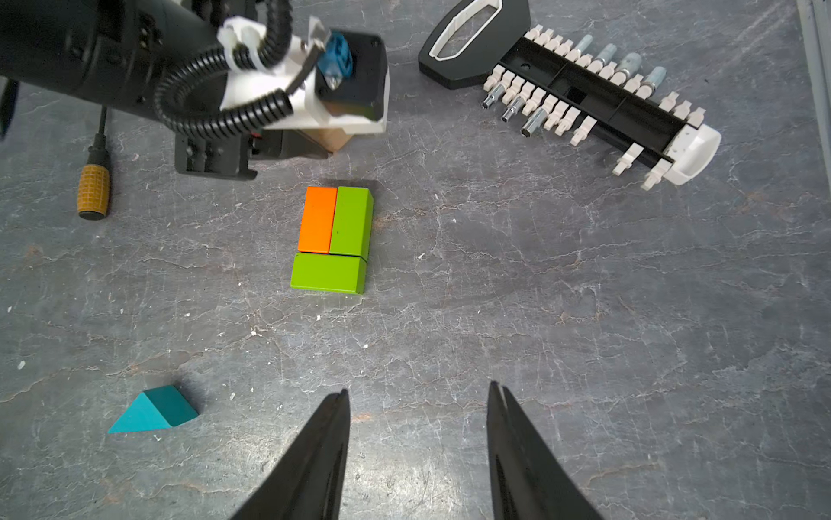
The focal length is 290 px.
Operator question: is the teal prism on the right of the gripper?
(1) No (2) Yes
1
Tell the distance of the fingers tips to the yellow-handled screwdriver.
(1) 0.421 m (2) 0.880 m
1
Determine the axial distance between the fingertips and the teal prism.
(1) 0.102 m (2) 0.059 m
1
